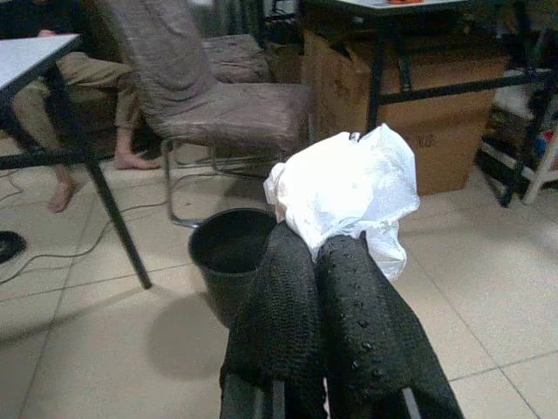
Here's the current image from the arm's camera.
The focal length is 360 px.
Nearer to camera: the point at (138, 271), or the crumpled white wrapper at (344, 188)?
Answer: The crumpled white wrapper at (344, 188).
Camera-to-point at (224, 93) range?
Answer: 114.5 centimetres.
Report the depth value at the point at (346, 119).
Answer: 113.2 centimetres.
